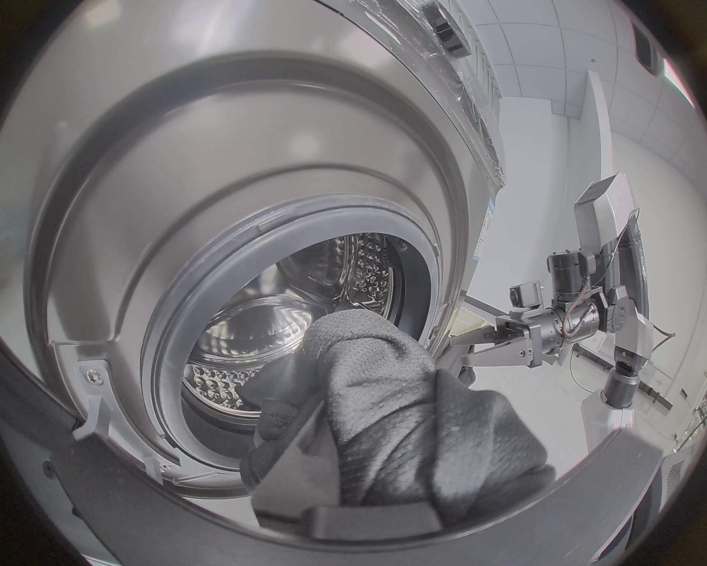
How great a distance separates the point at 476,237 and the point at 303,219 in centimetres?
28.3

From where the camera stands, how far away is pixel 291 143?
75mm

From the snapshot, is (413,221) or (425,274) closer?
(413,221)

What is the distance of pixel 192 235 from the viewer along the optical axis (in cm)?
6.4

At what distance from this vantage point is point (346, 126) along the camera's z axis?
0.086 m

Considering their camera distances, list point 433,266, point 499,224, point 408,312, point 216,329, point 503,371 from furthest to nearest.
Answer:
point 499,224, point 503,371, point 216,329, point 408,312, point 433,266

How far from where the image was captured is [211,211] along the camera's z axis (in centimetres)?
6.6

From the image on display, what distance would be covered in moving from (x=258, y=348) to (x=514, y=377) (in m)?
1.431

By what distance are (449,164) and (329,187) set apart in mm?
126

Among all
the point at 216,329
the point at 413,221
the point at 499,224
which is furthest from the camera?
the point at 499,224

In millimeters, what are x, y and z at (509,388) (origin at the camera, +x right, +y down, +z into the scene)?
(897, 604, 820)

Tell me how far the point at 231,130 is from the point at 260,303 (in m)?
0.391

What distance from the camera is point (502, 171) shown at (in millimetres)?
236

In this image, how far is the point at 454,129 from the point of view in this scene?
0.415 feet

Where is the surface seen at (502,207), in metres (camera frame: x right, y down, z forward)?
(1.751, -0.884, 1.805)

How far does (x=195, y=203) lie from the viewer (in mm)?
60

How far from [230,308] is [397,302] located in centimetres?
33.1

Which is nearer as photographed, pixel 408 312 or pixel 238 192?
pixel 238 192

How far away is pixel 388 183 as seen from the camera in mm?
124

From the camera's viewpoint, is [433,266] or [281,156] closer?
[281,156]

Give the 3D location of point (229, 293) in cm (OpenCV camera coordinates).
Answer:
(-5.6, 0.5, 7.8)

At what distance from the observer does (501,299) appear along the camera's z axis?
1.988 m

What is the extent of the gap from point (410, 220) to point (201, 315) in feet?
0.496
